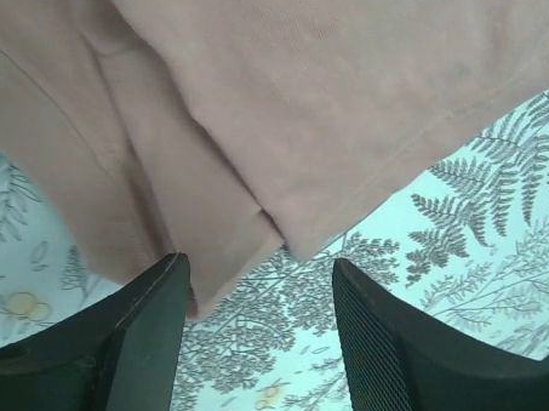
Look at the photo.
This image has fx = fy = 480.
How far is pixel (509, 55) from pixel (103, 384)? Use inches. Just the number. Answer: 7.6
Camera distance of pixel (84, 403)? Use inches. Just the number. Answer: 2.6
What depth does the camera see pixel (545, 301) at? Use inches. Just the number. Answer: 12.2
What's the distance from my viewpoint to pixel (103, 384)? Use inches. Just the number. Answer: 2.9
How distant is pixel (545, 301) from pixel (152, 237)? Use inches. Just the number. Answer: 10.4
